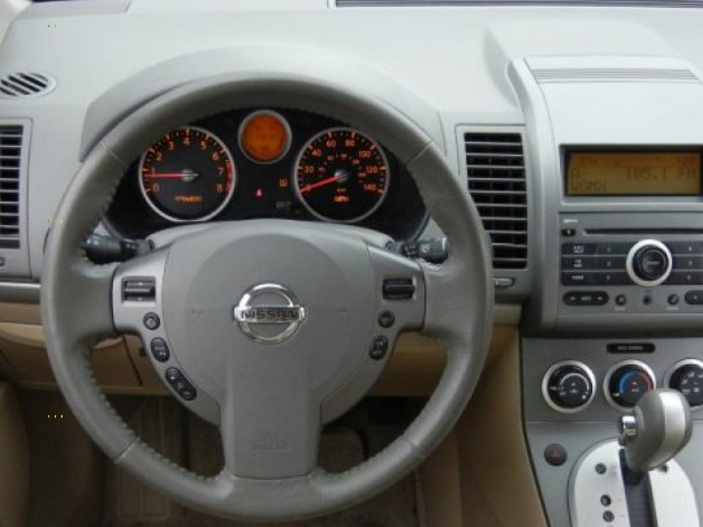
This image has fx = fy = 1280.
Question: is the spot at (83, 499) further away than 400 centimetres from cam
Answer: No.

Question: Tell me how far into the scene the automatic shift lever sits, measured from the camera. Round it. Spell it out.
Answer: One hundred sixteen centimetres.

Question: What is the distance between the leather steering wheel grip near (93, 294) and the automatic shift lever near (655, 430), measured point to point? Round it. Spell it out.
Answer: Fifty-two centimetres.

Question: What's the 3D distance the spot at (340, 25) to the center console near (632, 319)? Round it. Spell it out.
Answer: Forty-four centimetres.

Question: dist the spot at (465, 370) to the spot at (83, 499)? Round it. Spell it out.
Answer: Seventy centimetres.

